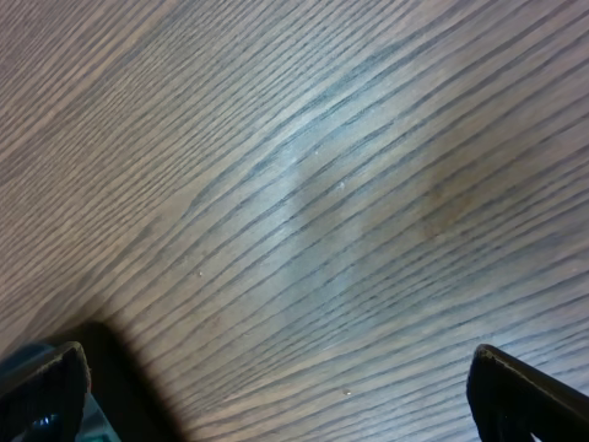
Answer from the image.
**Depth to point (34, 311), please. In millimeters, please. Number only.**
272

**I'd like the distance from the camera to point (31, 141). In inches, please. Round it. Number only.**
10

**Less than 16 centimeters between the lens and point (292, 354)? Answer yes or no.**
No.

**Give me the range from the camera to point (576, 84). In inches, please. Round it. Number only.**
7

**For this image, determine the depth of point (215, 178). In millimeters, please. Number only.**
221

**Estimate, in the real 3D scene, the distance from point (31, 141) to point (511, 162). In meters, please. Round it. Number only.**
0.27

